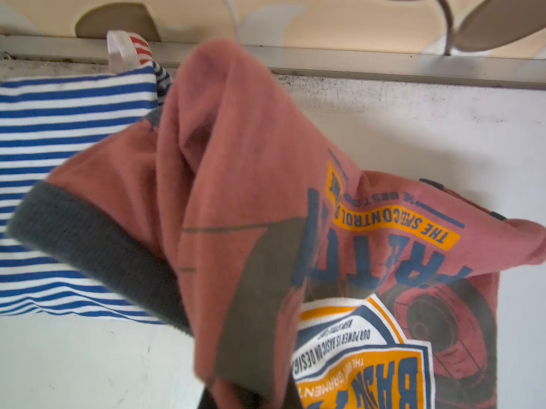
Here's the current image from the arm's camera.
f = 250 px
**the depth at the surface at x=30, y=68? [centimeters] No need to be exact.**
24cm

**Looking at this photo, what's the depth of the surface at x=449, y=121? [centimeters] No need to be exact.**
23cm

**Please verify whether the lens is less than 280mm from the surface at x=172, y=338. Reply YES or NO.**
YES

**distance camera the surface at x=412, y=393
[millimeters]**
158mm

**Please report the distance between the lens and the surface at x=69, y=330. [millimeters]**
214mm

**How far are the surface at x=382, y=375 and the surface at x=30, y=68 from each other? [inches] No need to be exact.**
16in

